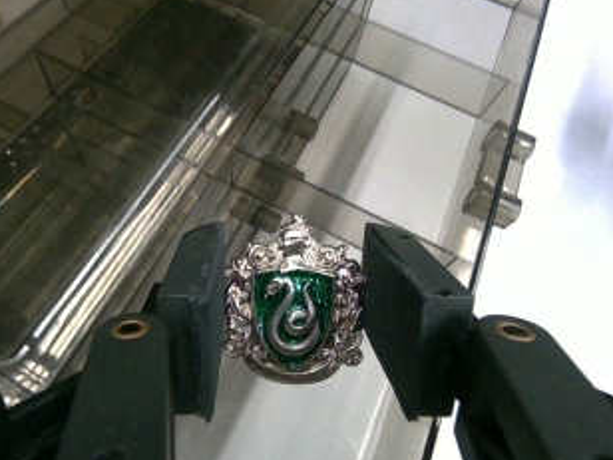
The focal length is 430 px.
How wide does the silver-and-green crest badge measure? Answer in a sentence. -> I'd put it at 0.028 meters.
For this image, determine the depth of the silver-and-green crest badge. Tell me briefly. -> Estimated at 0.087 meters.
